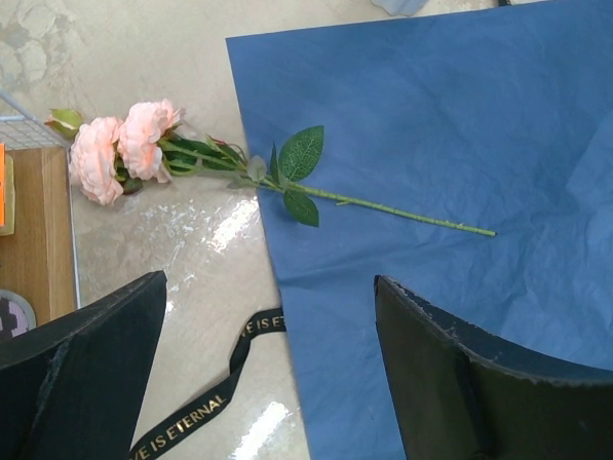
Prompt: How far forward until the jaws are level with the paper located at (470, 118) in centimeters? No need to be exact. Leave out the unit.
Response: 32

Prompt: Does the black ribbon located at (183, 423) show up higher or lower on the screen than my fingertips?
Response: lower

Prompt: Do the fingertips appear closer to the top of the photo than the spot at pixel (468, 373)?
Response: yes

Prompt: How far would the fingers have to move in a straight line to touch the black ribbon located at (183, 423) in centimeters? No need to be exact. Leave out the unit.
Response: 29

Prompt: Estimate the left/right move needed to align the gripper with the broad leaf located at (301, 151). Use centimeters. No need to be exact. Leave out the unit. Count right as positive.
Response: +2

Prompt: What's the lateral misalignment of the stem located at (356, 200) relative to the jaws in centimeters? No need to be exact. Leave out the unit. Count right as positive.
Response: +8

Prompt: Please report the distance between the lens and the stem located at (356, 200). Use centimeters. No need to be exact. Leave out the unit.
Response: 43

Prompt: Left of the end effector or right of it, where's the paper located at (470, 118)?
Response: right

